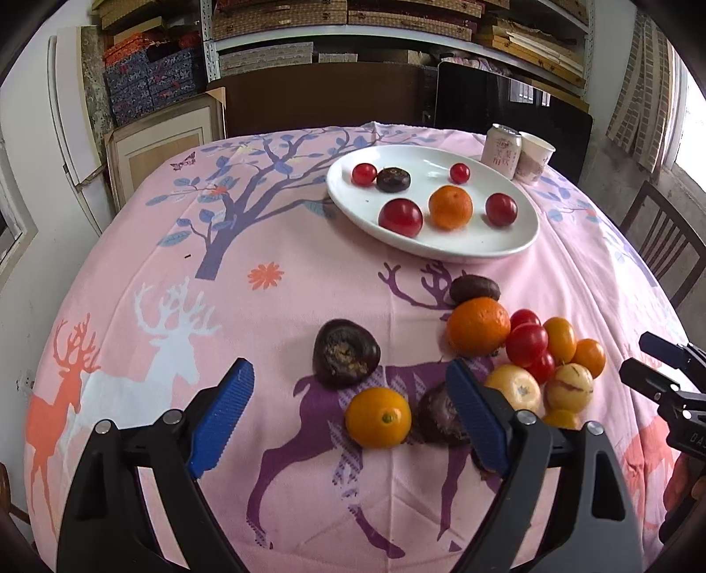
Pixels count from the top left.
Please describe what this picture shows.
The picture shows a robotic gripper over a table with a pink, deer-patterned cloth, on which assorted fruits and vegetables lie both loose and on a white dish, with shelves of boxes in the background.

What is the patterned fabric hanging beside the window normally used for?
It is normally used to cover the window and block light or provide privacy.

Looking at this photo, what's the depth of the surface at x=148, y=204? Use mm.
Roughly 319 mm

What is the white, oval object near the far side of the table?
It is a plate.

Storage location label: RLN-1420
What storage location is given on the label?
The storage location given is RLN-1420.

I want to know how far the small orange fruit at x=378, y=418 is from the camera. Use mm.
Roughly 124 mm

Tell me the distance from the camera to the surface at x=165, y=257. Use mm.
Roughly 242 mm

